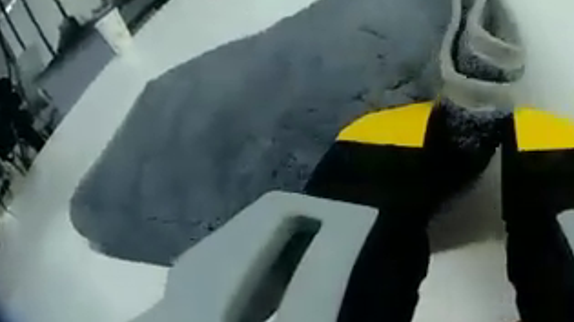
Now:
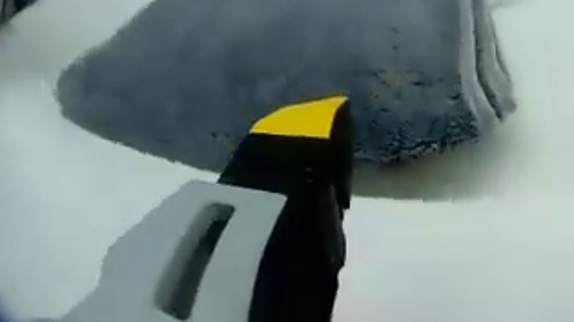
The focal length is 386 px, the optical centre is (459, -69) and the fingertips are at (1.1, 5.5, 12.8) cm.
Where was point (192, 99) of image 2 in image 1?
[183, 189]
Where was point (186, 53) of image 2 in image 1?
[175, 138]
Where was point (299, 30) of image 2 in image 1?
[280, 72]
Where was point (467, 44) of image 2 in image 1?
[454, 24]
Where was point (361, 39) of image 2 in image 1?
[343, 60]
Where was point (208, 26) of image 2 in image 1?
[193, 100]
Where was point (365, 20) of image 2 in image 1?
[344, 37]
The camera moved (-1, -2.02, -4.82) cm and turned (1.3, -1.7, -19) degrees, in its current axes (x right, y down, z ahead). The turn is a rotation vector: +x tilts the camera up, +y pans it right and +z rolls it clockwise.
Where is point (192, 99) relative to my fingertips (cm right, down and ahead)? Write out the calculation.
Match in image 1: (183, 189)
Lens distortion: too large to triangulate
Estimated depth ≈ 18.2 cm
Right of the camera ≈ -16.7 cm
Down from the camera ≈ 10.5 cm
Offset = (right, down, depth) − fingertips = (-16.7, 10.5, 18.2) − (1.1, 5.5, 12.8) = (-17.8, 5.0, 5.4) cm
Between the fingers? no
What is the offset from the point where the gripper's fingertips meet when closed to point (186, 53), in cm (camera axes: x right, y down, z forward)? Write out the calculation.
Match in image 1: (175, 138)
Lens distortion: too large to triangulate
Estimated depth ≈ 22.3 cm
Right of the camera ≈ -20.2 cm
Down from the camera ≈ 9.1 cm
Offset = (right, down, depth) − fingertips = (-20.2, 9.1, 22.3) − (1.1, 5.5, 12.8) = (-21.3, 3.6, 9.5) cm
Between the fingers? no
